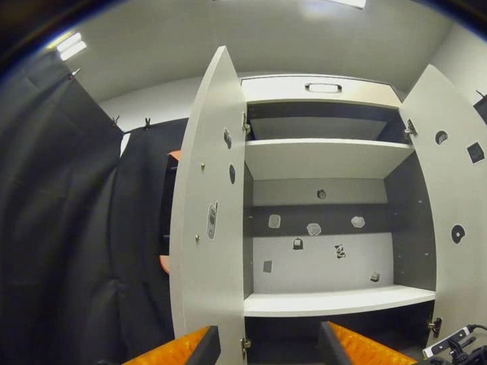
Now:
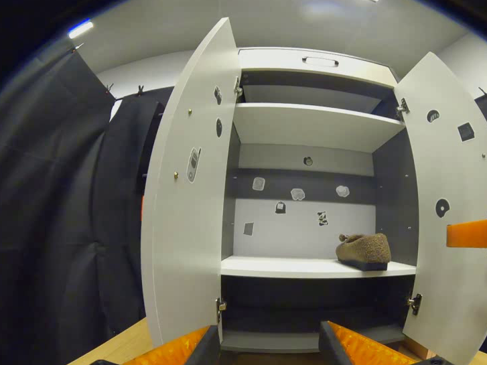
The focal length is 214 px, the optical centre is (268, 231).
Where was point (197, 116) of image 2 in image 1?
[210, 169]
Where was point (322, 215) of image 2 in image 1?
[339, 248]
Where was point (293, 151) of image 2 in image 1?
[306, 184]
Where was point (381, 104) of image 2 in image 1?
[387, 126]
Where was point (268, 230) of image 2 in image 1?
[287, 266]
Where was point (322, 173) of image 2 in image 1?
[336, 205]
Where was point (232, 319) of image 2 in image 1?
[257, 353]
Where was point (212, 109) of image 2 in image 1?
[223, 155]
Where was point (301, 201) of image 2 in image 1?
[318, 236]
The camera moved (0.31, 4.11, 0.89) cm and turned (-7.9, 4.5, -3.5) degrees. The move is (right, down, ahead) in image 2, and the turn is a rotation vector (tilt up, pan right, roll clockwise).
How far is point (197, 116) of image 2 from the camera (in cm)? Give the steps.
In image 1: (210, 169)
Lens distortion: too large to triangulate
Depth ≈ 26.7 cm
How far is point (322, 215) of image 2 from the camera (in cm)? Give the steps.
In image 1: (339, 248)
Lens distortion: small
Without the rotation = (339, 248) rotated by (7.9, -4.5, 3.5) degrees = (320, 222)
Disparity in y = 222 − 215 = 7 px, too small to triangulate
Depth ≈ 78.4 cm
